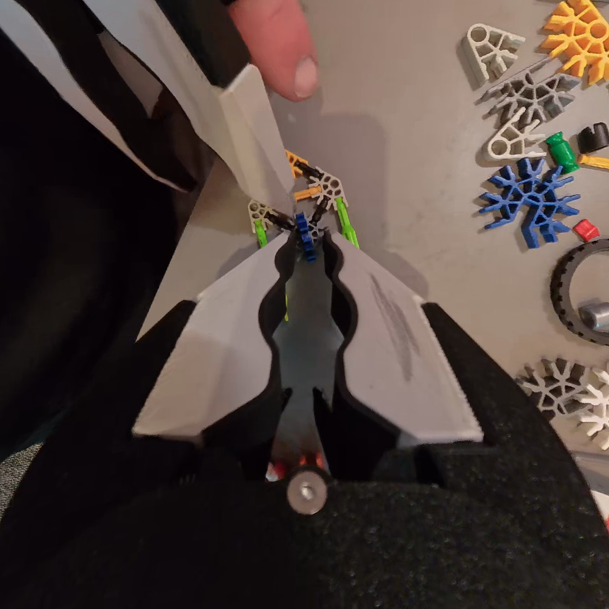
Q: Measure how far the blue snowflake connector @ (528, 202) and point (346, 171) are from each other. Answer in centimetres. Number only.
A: 7.8
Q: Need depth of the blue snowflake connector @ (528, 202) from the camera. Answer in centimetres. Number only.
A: 13.9
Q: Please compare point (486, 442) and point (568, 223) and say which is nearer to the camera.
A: point (486, 442)
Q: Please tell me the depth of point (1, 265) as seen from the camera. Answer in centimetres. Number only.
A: 16.1
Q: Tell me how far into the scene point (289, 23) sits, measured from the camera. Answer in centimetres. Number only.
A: 9.0
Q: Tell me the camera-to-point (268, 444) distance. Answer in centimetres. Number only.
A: 16.3
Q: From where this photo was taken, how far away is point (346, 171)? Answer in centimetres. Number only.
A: 15.1
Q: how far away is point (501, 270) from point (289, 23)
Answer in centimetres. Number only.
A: 12.6
